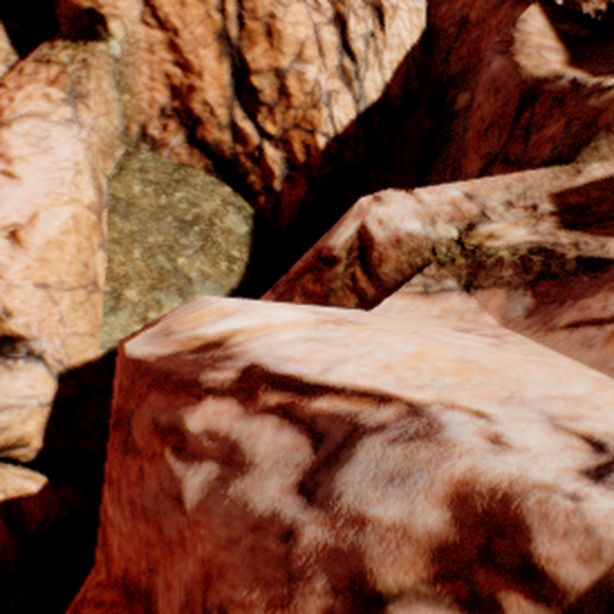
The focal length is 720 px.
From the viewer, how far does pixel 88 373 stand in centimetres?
1648

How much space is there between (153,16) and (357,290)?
1317 cm

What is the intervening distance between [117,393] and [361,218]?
6.34m

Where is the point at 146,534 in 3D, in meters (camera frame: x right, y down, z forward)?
(-1.17, 1.76, 6.20)

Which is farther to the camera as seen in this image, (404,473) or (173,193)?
(173,193)

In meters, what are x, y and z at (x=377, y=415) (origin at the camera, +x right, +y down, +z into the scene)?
(0.57, 0.81, 5.54)

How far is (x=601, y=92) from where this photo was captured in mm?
14404

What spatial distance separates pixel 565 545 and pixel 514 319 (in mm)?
6489

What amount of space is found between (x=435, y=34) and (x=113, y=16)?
10.7 metres

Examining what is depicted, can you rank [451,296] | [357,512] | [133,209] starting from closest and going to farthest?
[357,512] < [451,296] < [133,209]

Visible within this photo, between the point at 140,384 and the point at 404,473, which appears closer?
the point at 404,473

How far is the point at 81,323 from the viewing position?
54.8 ft

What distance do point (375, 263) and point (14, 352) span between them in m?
7.52

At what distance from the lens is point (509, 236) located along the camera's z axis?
1183 cm

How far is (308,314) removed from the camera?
7900 millimetres

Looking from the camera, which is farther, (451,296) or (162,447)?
(451,296)

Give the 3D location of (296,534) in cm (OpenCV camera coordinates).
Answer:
(-2, 147, 494)

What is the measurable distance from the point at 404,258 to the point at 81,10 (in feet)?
46.3

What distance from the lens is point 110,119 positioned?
68.9 ft

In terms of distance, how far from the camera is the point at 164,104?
21.5m

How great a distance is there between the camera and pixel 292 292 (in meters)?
12.9

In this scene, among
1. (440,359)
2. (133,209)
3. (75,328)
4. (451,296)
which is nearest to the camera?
(440,359)

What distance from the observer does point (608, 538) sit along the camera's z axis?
3.99 m
